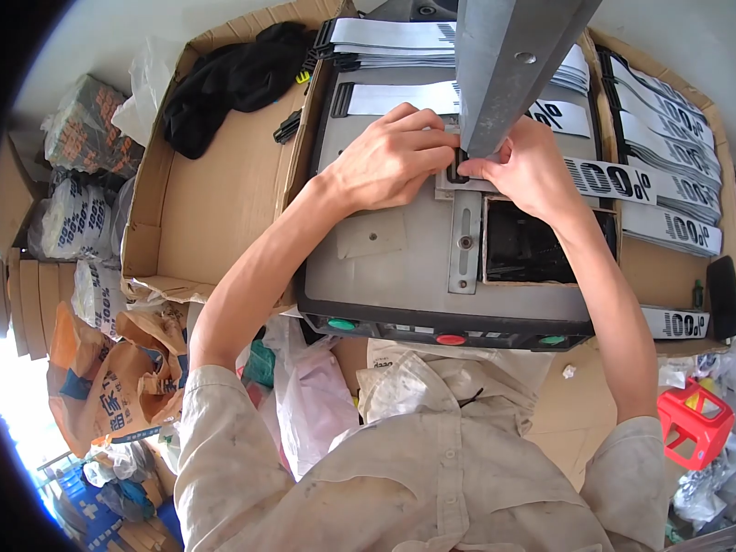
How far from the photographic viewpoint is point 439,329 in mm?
338

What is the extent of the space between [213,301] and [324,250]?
14.2 centimetres

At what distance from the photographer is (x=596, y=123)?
0.26 m

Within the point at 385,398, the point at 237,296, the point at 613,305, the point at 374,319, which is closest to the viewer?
the point at 613,305

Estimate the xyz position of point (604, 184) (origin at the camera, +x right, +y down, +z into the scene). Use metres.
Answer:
(0.289, -0.118, 0.246)

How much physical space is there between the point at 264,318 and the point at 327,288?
0.274 feet

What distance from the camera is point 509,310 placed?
29.0cm

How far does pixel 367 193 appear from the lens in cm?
25.8

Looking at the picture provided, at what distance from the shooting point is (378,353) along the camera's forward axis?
0.51m

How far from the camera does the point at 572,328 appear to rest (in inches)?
10.88

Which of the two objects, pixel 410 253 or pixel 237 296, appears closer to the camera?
pixel 237 296

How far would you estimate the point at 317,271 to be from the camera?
1.080ft

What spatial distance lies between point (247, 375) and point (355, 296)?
0.96m

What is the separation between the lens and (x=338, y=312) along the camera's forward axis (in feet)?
1.13

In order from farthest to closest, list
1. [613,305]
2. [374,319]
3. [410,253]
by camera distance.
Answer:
1. [374,319]
2. [410,253]
3. [613,305]

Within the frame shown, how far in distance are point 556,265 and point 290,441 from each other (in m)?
0.74

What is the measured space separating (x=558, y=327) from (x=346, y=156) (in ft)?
1.02

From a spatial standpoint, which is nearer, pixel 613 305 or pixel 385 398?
pixel 613 305

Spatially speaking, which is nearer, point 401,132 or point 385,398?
point 401,132

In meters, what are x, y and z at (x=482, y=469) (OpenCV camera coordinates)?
(0.121, 0.226, 0.250)

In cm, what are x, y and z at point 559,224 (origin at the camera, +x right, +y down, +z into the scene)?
(16.3, -4.5, 19.9)

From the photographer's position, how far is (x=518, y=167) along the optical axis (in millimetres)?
209

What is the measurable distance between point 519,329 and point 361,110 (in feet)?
1.11
